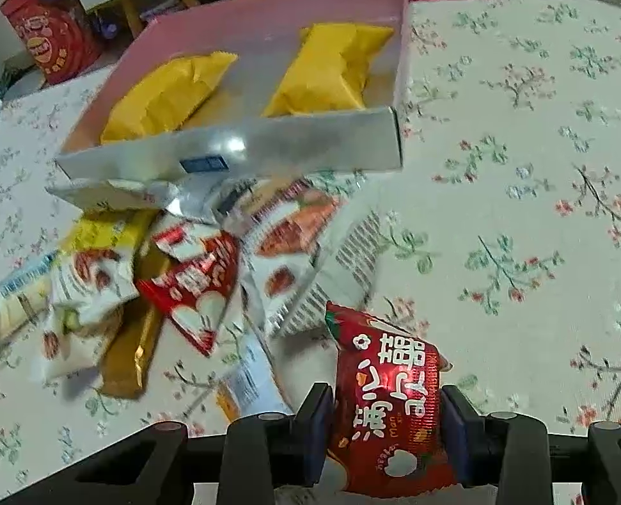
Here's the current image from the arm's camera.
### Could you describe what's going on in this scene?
A black gripper is reaching over a table covered with a flowery cloth, with a red snack packet between its jaws. A pile of assorted small wrapped snacks lies to the left. Behind them is an open box with two yellow packets inside.

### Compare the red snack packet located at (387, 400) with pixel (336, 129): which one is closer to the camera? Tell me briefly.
Closer: the red snack packet located at (387, 400)

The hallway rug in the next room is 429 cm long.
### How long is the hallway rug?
429 cm

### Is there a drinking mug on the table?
No, there isn't.

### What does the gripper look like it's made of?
Black plastic, by the look of it.

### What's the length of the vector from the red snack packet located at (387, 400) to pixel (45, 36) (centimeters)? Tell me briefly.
I'd say 150.8 cm.

